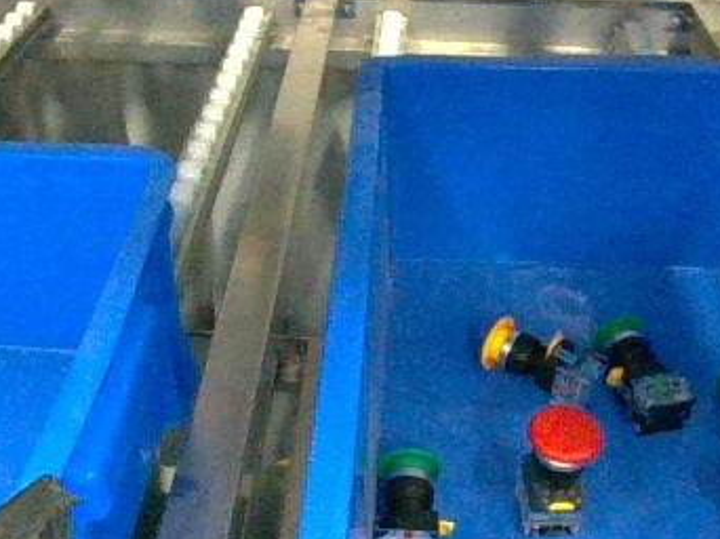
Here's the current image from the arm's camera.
Tool tip moves 0.16 m along its heading. Still short of the red button afterwards? Answer: Yes.
Do you need to move left to be aligned with the red button? Answer: No.
distance from fingertips to the bin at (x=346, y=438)? In m, please. Answer: 0.239 m.
